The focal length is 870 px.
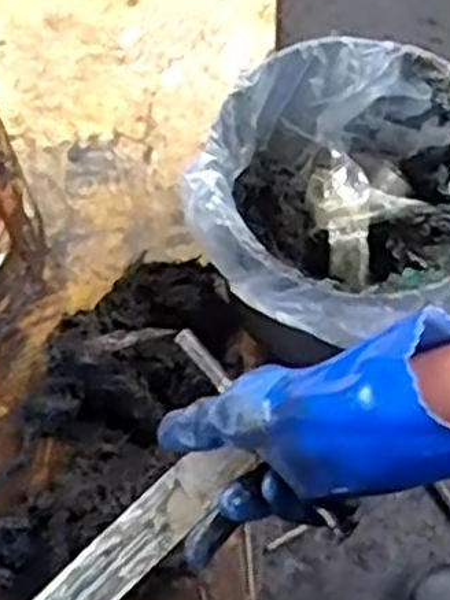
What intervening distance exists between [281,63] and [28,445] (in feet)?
1.473

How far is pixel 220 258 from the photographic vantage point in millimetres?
806

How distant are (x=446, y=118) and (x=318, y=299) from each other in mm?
266

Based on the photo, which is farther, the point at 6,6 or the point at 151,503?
the point at 6,6

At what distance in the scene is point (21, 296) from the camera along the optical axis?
36.86 inches

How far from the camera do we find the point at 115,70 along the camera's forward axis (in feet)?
3.673

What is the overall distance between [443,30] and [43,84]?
0.531 metres

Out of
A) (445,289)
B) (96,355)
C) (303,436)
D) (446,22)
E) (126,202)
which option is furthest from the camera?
(446,22)

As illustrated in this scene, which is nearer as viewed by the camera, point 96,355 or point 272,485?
point 272,485

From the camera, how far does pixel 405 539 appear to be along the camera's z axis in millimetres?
812

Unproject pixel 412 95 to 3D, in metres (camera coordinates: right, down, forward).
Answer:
(0.192, -0.211, 0.876)

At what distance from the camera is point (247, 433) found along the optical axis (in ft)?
1.544

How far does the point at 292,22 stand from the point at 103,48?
0.255 metres

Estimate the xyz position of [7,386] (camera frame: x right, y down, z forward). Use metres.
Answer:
(-0.218, 0.088, 0.919)

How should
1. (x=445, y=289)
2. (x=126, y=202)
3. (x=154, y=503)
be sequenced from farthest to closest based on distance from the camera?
(x=126, y=202) > (x=445, y=289) > (x=154, y=503)

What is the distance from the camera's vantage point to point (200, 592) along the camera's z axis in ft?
2.611

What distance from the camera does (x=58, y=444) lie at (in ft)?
2.849

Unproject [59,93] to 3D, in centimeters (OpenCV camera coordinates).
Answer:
(-20.0, -25.4, 110.0)

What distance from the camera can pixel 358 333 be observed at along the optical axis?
2.476ft

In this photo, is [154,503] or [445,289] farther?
[445,289]

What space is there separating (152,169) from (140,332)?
27.4cm

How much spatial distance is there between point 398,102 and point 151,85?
0.349 meters

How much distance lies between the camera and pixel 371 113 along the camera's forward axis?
0.922 metres
